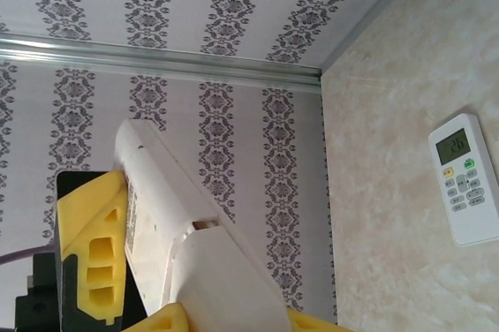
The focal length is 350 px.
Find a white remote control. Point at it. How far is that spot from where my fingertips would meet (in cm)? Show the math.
Where the fingertips would meet: pixel (230, 328), depth ~ 9.3 cm
White remote control: pixel (478, 217), depth ~ 33.5 cm
Ahead = object depth - fingertip depth = 33.5 - 9.3 = 24.2 cm
Right of the fingertips ~ 24.3 cm
Down from the fingertips ~ -1.5 cm
Straight-line distance = sqrt(ahead**2 + right**2 + down**2) = sqrt(24.2**2 + 24.3**2 + (-1.5)**2) = 34.3 cm
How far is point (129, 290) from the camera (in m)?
0.188
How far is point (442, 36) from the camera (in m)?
0.398
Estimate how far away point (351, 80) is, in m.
0.581
